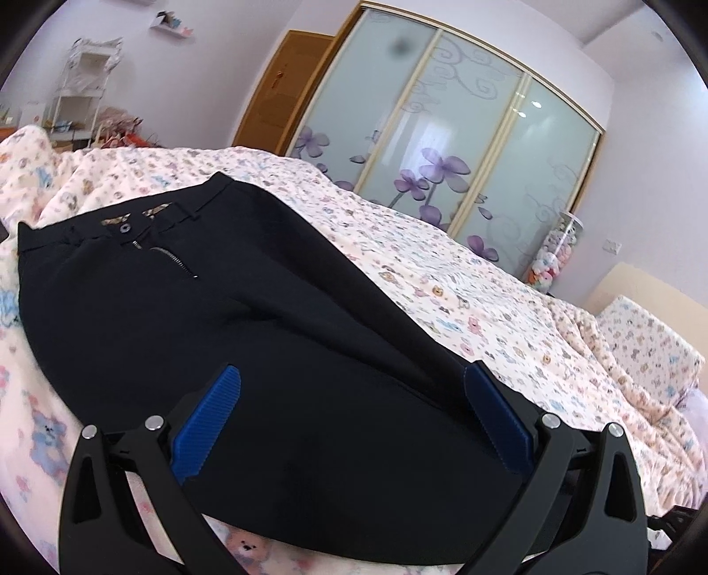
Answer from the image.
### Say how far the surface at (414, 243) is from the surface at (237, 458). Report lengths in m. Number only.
0.925

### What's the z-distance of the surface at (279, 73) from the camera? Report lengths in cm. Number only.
231.3

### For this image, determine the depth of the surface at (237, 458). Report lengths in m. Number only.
0.118

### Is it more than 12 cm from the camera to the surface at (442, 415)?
Yes.

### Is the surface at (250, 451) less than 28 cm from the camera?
Yes.

